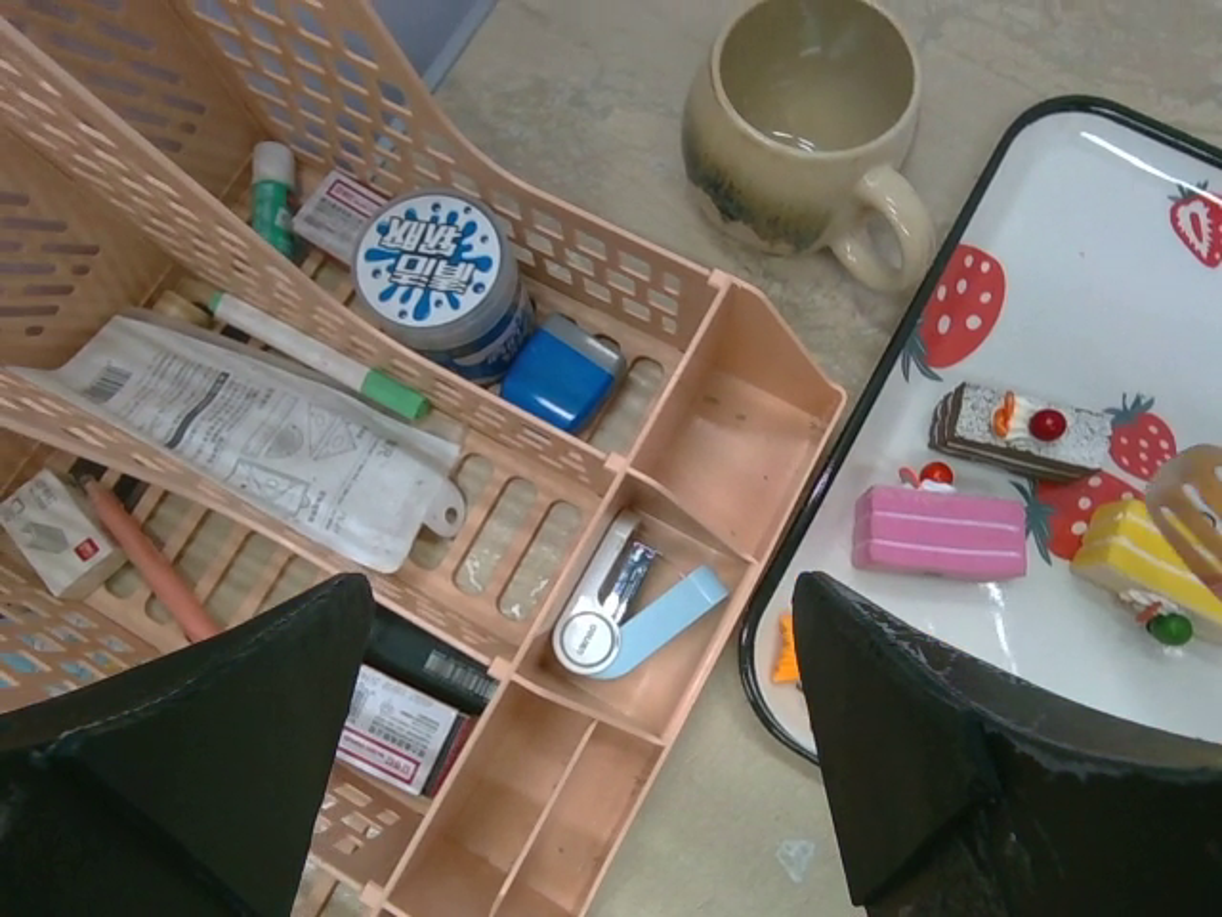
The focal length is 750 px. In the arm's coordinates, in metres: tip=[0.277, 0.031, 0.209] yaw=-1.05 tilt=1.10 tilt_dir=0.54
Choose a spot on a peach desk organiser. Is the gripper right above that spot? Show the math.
Peach desk organiser: pixel (96, 228)
Going straight down, the gripper lands at: (608, 627)
Offset right in the picture ≈ -0.221 m
Offset up in the picture ≈ 0.169 m
Picture right, in the arm's axes = (cos(yaw), sin(yaw)) = (cos(-1.05), sin(-1.05)) = (0.498, -0.867)
Picture up, in the arm's axes = (-sin(yaw), cos(yaw)) = (0.867, 0.498)
Move = offset right × picture right + offset up × picture up = -0.221 × (0.498, -0.867) + 0.169 × (0.867, 0.498) = (0.036, 0.276) m
New position = tip + move = (0.277, 0.031) + (0.036, 0.276) = (0.313, 0.307) m
Length of the move = √(0.036² + 0.276²) = 0.278 m
Lined up (within 0.02 m)? 0.278 ≥ 0.02, so no
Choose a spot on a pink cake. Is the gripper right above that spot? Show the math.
Pink cake: pixel (961, 535)
Going straight down, the gripper lands at: (608, 627)
Offset right in the picture ≈ 0.146 m
Offset up in the picture ≈ 0.038 m
Picture right, in the arm's axes = (cos(yaw), sin(yaw)) = (cos(-1.05), sin(-1.05)) = (0.498, -0.867)
Picture up, in the arm's axes = (-sin(yaw), cos(yaw)) = (0.867, 0.498)
Move = offset right × picture right + offset up × picture up = 0.146 × (0.498, -0.867) + 0.038 × (0.867, 0.498) = (0.106, -0.108) m
New position = tip + move = (0.277, 0.031) + (0.106, -0.108) = (0.383, -0.077) m
Length of the move = √(0.106² + (-0.108)²) = 0.151 m
Lined up (within 0.02 m)? 0.151 ≥ 0.02, so no
